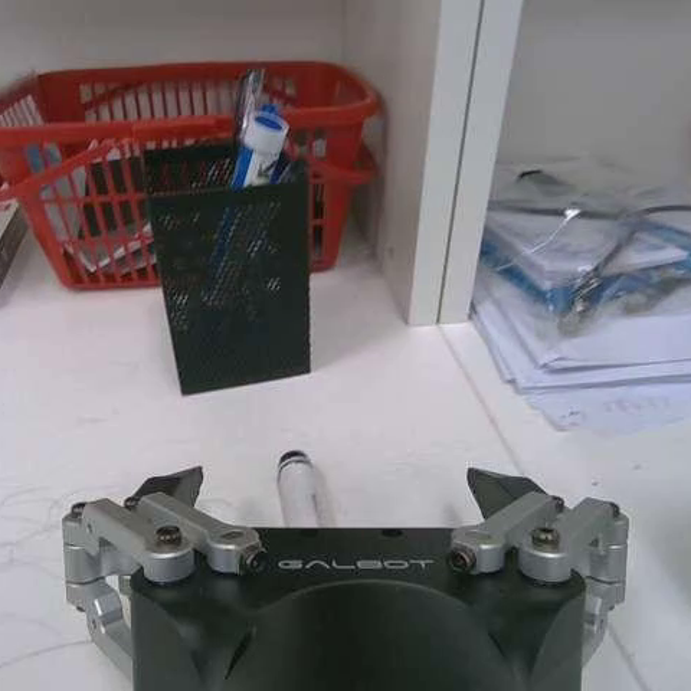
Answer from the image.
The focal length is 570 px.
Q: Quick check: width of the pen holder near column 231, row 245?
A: roughly 0.07 metres
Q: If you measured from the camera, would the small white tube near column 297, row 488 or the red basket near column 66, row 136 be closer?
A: The nearer one is the small white tube.
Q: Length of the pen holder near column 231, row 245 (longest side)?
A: Maybe 0.13 metres.
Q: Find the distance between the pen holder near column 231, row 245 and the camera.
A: It's roughly 0.26 metres from the lens.
